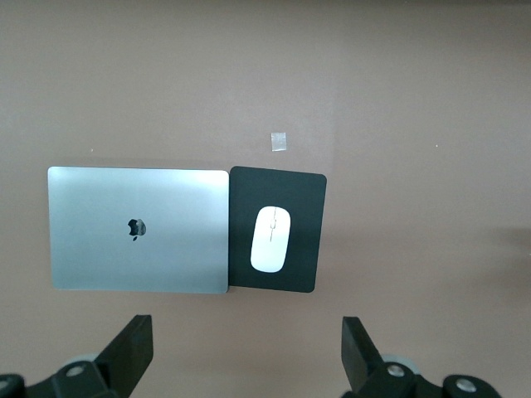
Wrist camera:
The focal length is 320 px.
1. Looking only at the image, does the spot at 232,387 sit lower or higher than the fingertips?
Lower
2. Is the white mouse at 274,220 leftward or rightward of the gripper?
Right
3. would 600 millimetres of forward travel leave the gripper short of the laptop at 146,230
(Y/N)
N
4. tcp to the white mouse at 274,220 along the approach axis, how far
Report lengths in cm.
37.0 centimetres
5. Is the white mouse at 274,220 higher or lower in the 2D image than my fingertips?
Higher
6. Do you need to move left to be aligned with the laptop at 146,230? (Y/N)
Y
